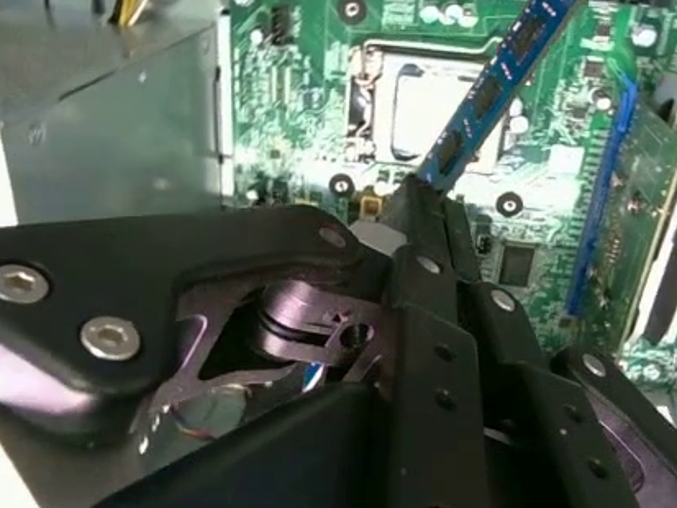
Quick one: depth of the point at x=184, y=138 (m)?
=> 0.261 m
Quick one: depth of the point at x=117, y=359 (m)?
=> 0.071 m
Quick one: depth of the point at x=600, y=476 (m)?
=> 0.083 m
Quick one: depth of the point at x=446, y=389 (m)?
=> 0.085 m
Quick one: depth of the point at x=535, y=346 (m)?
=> 0.116 m
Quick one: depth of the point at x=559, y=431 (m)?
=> 0.086 m
